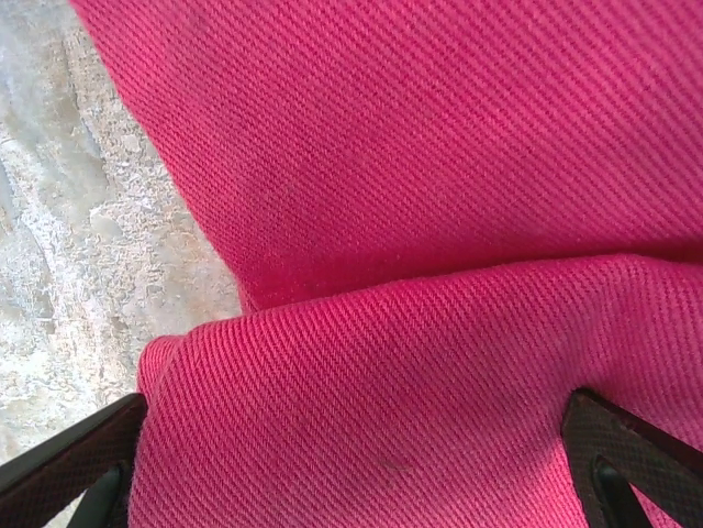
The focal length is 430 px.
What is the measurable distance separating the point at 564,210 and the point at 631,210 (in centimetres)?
1.2

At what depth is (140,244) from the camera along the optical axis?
0.125 m

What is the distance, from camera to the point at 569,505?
0.094 meters

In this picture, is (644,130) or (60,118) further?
(60,118)

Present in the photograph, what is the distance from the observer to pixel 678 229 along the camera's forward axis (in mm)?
83

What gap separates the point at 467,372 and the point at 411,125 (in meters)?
0.050

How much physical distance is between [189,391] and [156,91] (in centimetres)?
6.2

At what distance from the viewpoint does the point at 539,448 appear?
0.091 metres

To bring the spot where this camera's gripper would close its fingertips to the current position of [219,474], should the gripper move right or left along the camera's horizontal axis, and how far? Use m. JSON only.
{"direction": "left", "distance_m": 0.028}

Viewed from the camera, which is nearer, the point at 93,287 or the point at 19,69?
the point at 19,69

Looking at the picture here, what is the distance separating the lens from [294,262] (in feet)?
0.335

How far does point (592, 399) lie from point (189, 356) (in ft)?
0.269

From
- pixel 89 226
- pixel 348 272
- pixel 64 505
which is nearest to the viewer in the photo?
pixel 64 505

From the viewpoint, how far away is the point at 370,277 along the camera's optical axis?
10.1 centimetres

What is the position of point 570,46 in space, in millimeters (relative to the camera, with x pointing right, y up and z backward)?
(37, 37, -72)

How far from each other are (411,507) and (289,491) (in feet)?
0.086

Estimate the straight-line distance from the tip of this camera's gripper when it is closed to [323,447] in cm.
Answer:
1.2

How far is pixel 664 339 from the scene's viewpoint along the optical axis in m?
0.080

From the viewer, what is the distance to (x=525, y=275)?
3.38 inches

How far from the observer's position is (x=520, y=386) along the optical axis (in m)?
0.086

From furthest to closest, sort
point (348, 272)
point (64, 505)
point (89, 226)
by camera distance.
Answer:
point (89, 226)
point (348, 272)
point (64, 505)

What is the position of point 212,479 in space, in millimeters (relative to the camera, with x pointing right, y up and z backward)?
(-27, -42, -85)

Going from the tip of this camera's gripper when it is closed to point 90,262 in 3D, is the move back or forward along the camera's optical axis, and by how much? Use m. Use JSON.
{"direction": "forward", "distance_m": 0.039}

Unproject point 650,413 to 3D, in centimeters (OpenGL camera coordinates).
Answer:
(6.1, -3.0, -8.7)

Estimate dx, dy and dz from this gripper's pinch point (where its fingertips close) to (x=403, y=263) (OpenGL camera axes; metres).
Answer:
(0.010, 0.034, -0.001)

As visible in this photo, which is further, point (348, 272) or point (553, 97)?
point (348, 272)
